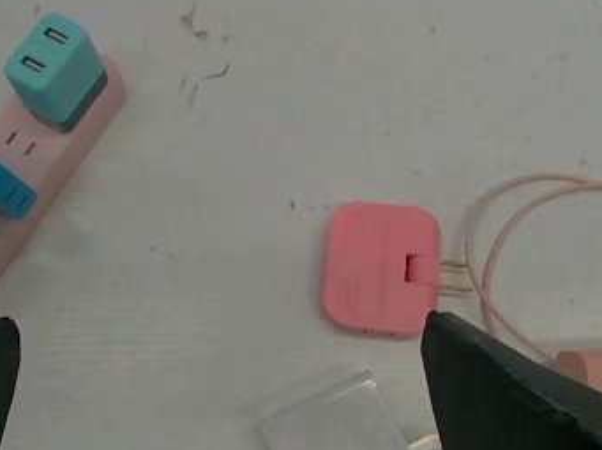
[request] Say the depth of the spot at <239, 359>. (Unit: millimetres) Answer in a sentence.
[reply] The distance between the camera and the spot at <239, 359> comes out to 341 mm.
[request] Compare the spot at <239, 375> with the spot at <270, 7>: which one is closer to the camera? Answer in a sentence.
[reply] Comparing the spot at <239, 375> with the spot at <270, 7>, the nearer to the camera is the spot at <239, 375>.
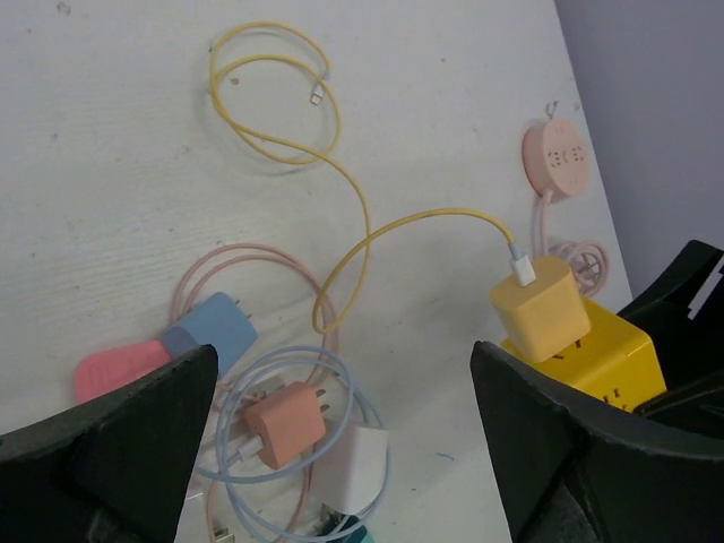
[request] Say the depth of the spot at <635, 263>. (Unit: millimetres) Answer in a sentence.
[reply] The distance between the camera and the spot at <635, 263> comes out to 711 mm.
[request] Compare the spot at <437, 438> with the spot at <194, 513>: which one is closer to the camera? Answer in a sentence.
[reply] Comparing the spot at <437, 438> with the spot at <194, 513>, the nearer to the camera is the spot at <194, 513>.
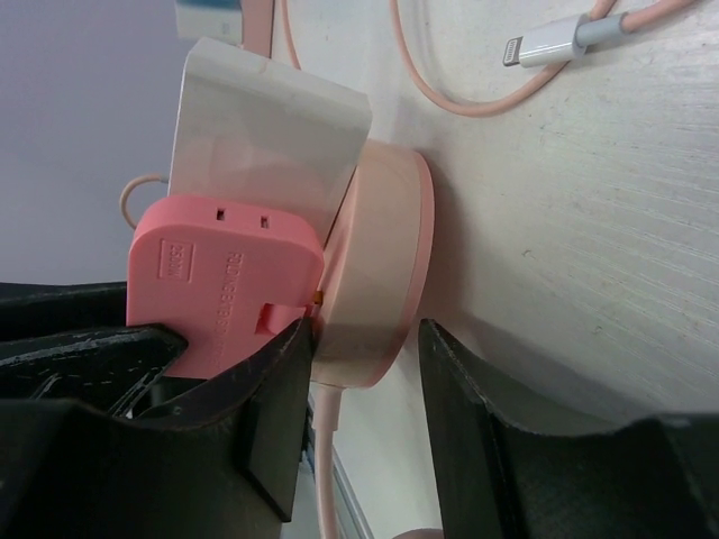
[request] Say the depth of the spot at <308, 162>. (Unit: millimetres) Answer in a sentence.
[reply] The distance between the camera and the spot at <308, 162> comes out to 137 mm.
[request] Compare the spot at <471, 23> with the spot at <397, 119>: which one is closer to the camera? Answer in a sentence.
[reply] Comparing the spot at <471, 23> with the spot at <397, 119>, the nearer to the camera is the spot at <471, 23>.
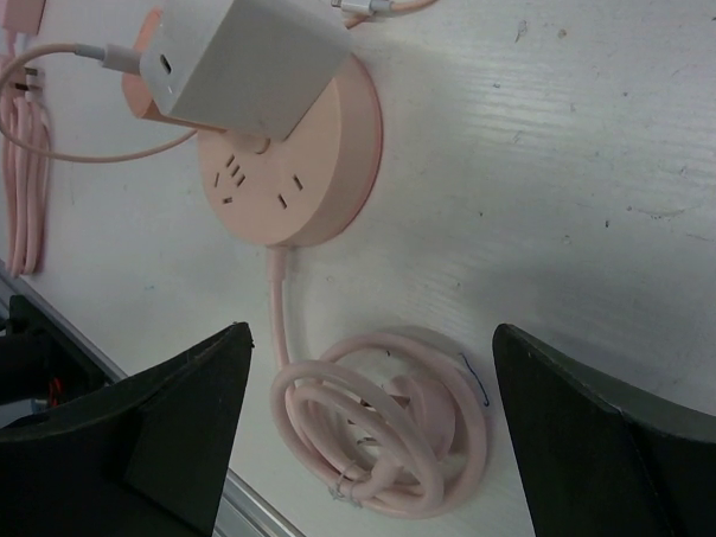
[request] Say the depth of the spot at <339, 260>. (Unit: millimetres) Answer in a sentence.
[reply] The distance between the camera and the spot at <339, 260> comes out to 229 mm.
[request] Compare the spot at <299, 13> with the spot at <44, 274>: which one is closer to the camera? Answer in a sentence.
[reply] Comparing the spot at <299, 13> with the spot at <44, 274>, the nearer to the camera is the spot at <299, 13>.
